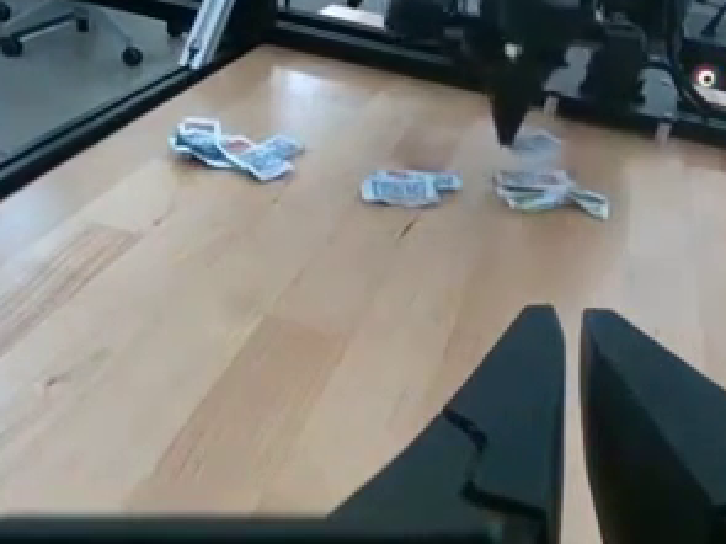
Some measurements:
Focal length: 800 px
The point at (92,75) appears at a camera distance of 2682 mm.
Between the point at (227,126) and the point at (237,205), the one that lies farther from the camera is the point at (227,126).
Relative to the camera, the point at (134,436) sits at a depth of 365 mm.
